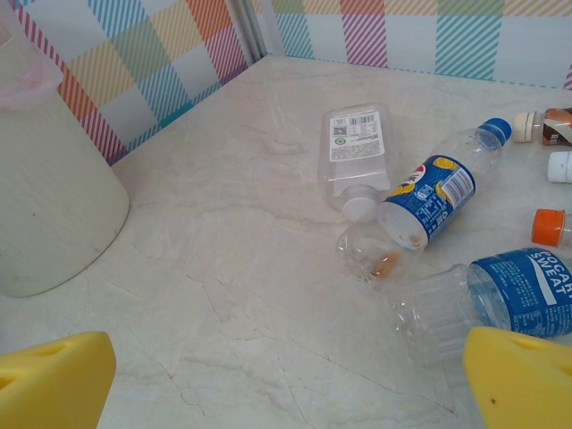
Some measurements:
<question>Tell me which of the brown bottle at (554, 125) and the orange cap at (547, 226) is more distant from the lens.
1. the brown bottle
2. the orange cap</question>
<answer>1. the brown bottle</answer>
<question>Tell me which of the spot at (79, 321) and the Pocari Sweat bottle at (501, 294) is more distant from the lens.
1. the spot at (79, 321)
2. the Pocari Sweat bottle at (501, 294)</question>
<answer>1. the spot at (79, 321)</answer>
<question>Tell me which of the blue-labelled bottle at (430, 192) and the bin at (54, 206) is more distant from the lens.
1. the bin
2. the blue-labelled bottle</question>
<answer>1. the bin</answer>
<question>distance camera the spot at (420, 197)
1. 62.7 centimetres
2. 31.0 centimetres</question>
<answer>2. 31.0 centimetres</answer>
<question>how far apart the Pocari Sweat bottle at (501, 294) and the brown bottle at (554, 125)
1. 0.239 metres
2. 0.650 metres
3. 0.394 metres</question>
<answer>1. 0.239 metres</answer>
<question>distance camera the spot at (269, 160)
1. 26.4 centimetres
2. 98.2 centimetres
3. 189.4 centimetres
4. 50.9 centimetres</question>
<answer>4. 50.9 centimetres</answer>
